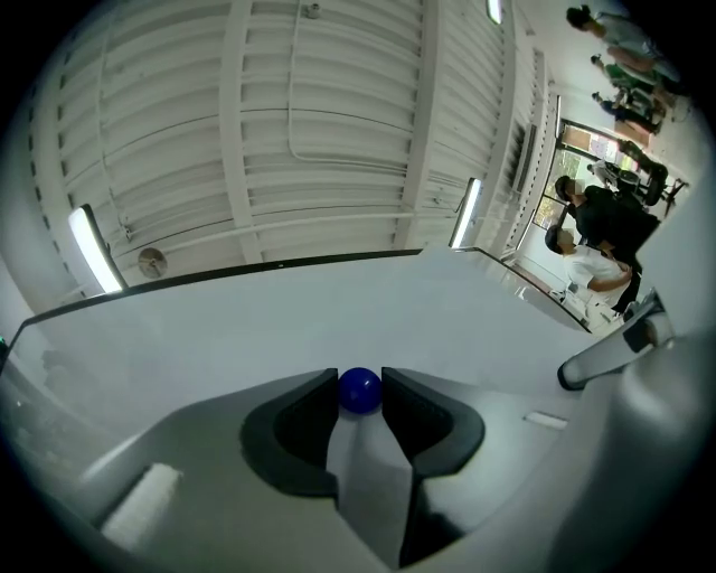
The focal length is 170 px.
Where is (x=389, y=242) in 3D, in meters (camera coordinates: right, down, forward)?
(0.377, -0.526, 1.935)

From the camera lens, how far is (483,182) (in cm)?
204.3

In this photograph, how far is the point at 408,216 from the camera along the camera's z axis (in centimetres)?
150.7

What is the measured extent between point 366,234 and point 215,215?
1.352 metres

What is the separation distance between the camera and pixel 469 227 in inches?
72.23

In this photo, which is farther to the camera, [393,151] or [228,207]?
[393,151]

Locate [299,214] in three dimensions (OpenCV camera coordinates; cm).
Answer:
(-47.5, -58.8, 126.6)

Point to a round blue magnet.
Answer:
(360, 392)

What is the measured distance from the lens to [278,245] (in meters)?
1.346

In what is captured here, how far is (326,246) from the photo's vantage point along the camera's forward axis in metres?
1.578

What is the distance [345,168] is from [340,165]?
47 mm

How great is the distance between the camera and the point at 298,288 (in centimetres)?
15.4

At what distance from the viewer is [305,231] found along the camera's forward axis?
4.563 ft

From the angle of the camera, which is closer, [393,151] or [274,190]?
[274,190]

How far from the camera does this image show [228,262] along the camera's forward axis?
1210 mm

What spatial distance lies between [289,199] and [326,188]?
0.309 meters

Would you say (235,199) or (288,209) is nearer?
(235,199)

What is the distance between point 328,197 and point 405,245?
97.3 cm
